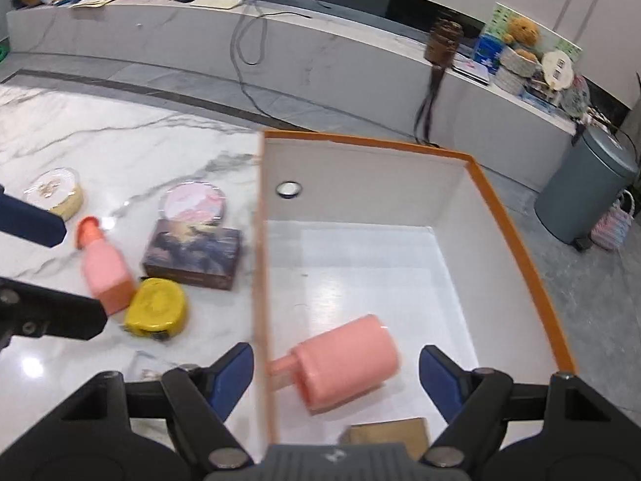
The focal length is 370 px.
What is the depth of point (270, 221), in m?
0.39
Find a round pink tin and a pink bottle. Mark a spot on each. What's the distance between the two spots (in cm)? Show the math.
Round pink tin: pixel (194, 201), depth: about 37.4 cm
Pink bottle: pixel (344, 370), depth: about 25.7 cm
Difference across the image: about 21.5 cm
Depth difference = 37.4 - 25.7 = 11.7 cm
Total distance = sqrt(difference across the image^2 + depth difference^2) = sqrt(21.5^2 + 11.7^2) = 24.5 cm
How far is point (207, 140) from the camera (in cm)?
46.1
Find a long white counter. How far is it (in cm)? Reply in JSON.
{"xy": [294, 45], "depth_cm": 117.8}
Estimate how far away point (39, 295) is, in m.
0.10
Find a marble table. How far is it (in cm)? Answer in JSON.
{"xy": [97, 139], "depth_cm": 42.4}
